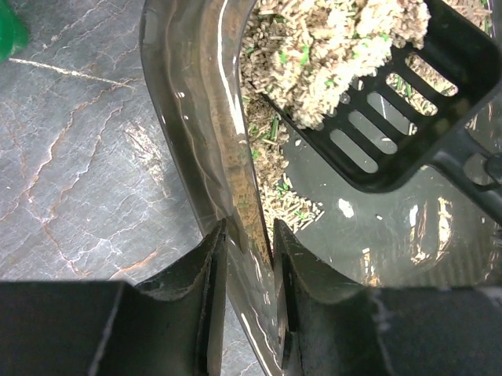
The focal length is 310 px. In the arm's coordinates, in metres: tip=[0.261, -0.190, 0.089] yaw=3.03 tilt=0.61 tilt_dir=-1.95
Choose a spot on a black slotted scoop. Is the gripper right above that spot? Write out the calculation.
Black slotted scoop: pixel (464, 55)
Where the gripper would land: (251, 228)
Offset right in the picture ≈ 0.123 m
Offset up in the picture ≈ 0.083 m
Picture right, in the arm's axes = (cos(yaw), sin(yaw)) = (cos(3.03), sin(3.03)) = (-0.994, 0.111)
Picture up, in the arm's axes = (-sin(yaw), cos(yaw)) = (-0.111, -0.994)
Move = offset right · picture right + offset up · picture up = 0.123 · (-0.994, 0.111) + 0.083 · (-0.111, -0.994) = (-0.131, -0.069) m
Target = tip + move = (0.261, -0.190) + (-0.131, -0.069) = (0.130, -0.259) m
Distance to move = √((-0.131)² + (-0.069)²) = 0.148 m
Lined up (within 0.02 m)? 0.148 ≥ 0.02, so no
